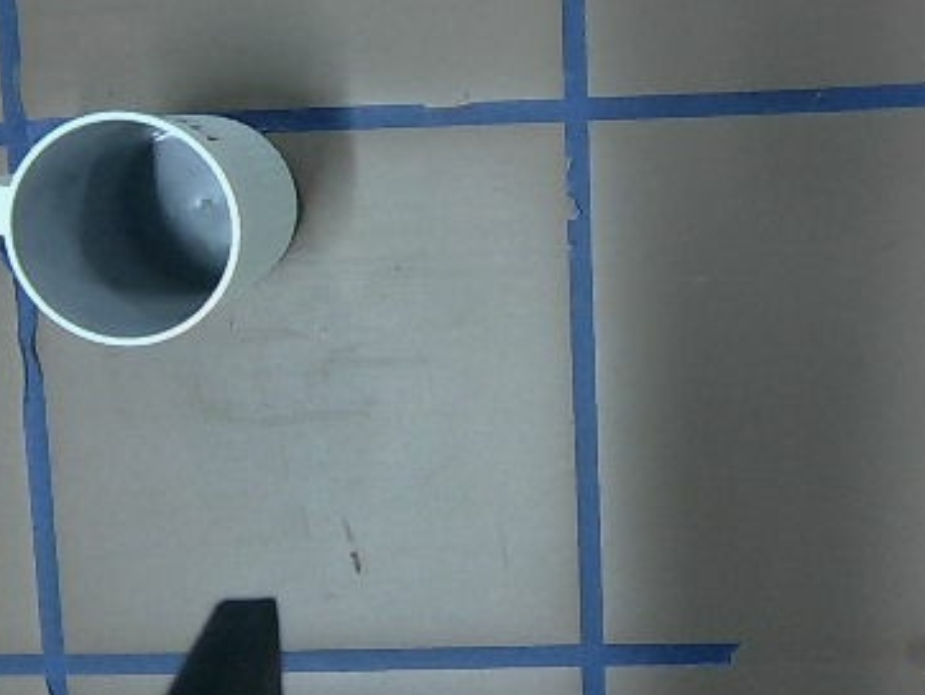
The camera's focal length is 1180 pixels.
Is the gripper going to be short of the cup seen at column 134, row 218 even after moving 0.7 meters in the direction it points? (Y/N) N
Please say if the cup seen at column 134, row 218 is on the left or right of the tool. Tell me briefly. To grasp the cup seen at column 134, row 218, the jaws have to slide left.
